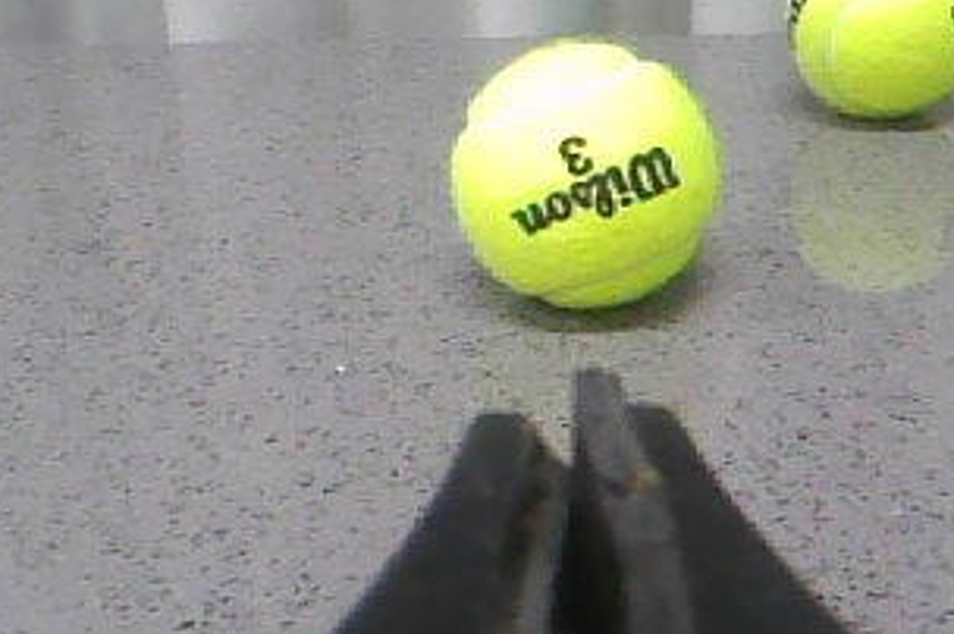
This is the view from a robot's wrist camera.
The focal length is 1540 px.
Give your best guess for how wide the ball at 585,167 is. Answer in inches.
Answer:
2.5 inches
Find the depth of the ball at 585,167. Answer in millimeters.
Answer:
358 millimeters
